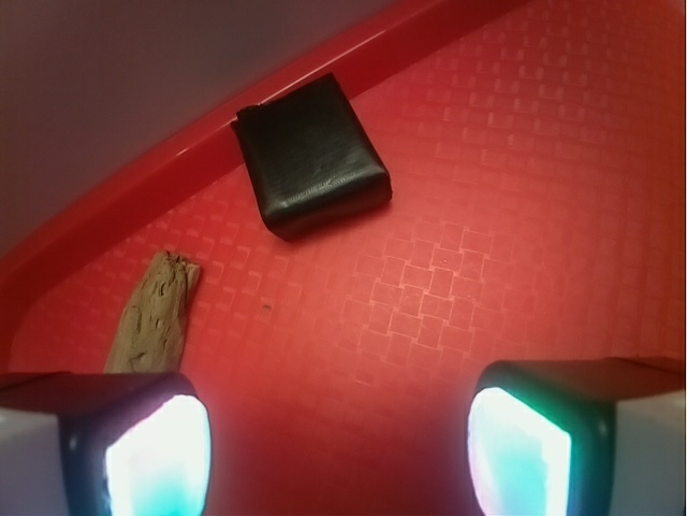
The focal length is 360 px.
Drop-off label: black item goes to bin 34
1. What's the camera-distance offset of pixel x=143, y=161 beyond pixel x=330, y=347?
Approximately 21 millimeters.
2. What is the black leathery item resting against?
The raised rim of the red tray
3. How far is pixel x=361, y=292 from me, looking through this camera?
Approximately 121 millimeters.
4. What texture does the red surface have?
It has a raised basket-weave pattern of small interlocking rectangles.
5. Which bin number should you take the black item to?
Bin 34
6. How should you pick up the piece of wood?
Grip it gently across its narrow width, since its surface is rough and uneven.
